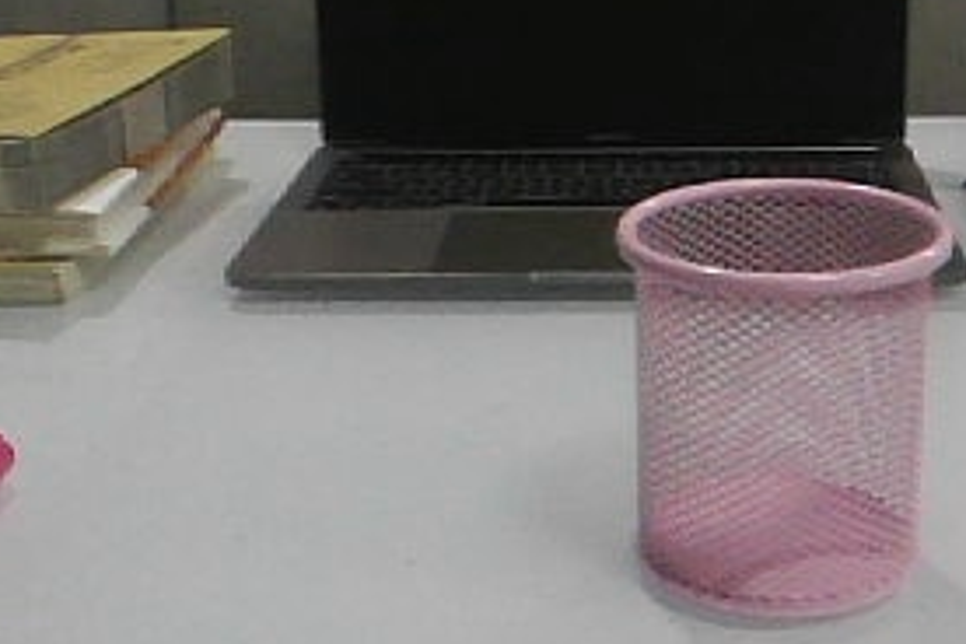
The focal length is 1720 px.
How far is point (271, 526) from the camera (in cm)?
52.3
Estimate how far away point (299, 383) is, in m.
0.630
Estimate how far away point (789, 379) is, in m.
0.432
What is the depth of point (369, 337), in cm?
66.3
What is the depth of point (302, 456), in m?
0.568
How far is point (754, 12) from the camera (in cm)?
87.1
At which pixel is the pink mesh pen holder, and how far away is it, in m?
(782, 323), 0.427 m
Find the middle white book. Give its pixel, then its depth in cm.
(96, 215), 70.3 cm
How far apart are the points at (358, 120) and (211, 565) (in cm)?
43.5
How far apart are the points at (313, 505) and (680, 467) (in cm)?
14.0
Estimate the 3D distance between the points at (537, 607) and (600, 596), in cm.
1.8
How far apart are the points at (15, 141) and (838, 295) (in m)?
0.405
